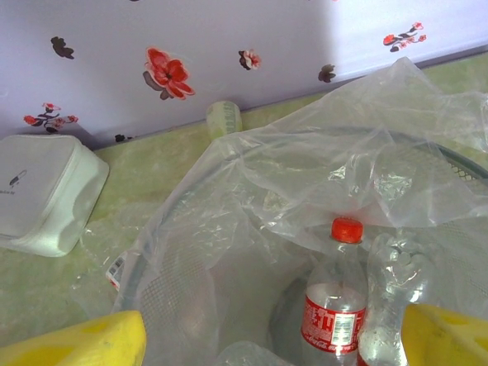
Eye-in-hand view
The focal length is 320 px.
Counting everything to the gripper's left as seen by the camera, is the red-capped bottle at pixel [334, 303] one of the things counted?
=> no
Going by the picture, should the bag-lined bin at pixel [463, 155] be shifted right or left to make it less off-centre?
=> left
